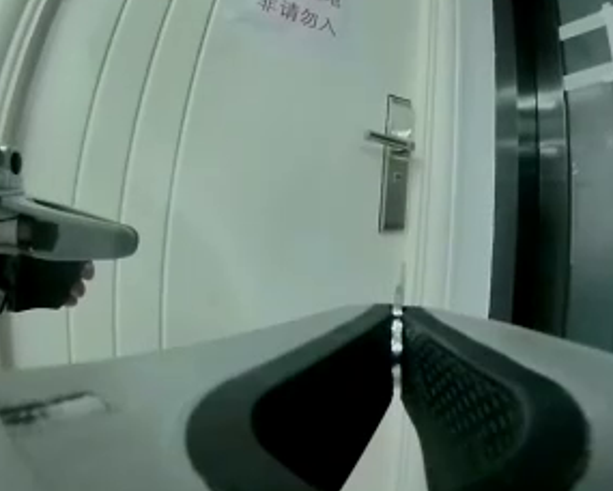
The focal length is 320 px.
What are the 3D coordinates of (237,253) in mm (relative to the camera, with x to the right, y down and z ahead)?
(-127, 16, 634)

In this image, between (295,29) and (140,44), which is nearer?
(140,44)

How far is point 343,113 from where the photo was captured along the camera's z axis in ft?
2.17

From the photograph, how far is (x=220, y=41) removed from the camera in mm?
543

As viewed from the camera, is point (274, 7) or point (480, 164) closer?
point (274, 7)

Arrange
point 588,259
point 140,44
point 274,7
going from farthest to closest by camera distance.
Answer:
point 588,259, point 274,7, point 140,44

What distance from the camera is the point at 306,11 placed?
0.58m

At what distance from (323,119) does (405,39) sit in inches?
13.00

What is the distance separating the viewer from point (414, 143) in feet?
2.39

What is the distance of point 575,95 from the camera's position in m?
0.64

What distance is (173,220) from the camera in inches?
22.96

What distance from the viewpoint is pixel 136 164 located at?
1.784 ft

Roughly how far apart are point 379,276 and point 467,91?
1.804ft

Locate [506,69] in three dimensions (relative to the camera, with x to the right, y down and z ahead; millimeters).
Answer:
(584, -500, 734)

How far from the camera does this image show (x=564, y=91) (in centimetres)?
66.7

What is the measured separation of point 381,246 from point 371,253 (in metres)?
0.03

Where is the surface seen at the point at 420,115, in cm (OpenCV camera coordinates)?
(27.4, -31.3, 71.5)

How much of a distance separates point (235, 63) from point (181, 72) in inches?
3.99

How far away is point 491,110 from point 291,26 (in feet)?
2.05

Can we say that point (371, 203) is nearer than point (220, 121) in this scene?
No

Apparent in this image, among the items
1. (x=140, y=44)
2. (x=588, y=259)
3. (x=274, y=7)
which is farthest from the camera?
(x=588, y=259)

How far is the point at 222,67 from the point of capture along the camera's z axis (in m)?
0.56

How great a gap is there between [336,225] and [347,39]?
419 millimetres
